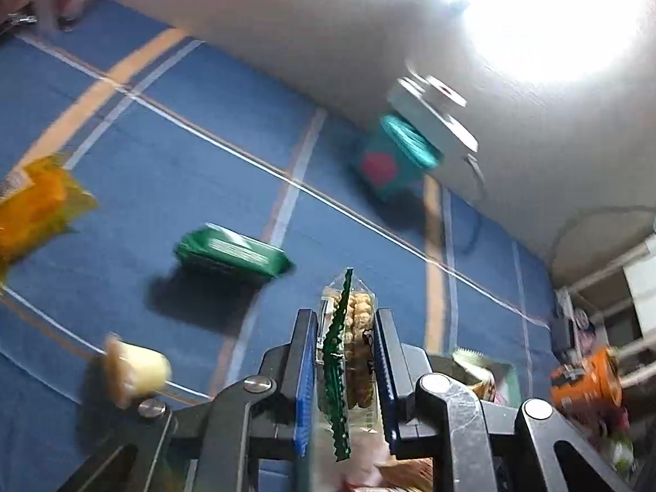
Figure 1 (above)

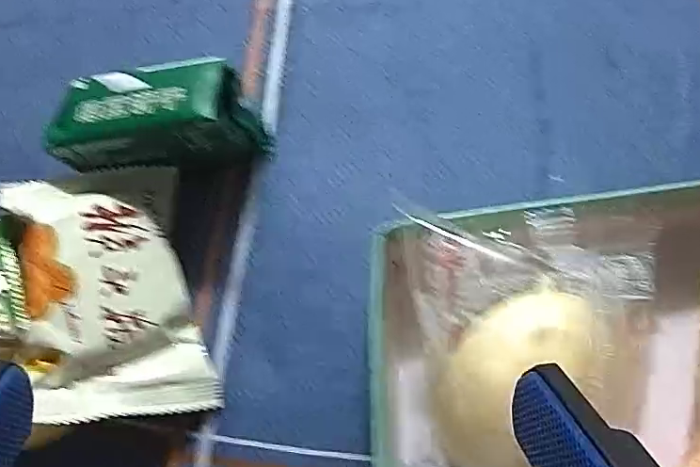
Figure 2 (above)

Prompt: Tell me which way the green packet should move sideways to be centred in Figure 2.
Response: Right.

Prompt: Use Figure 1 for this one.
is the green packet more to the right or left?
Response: Left.

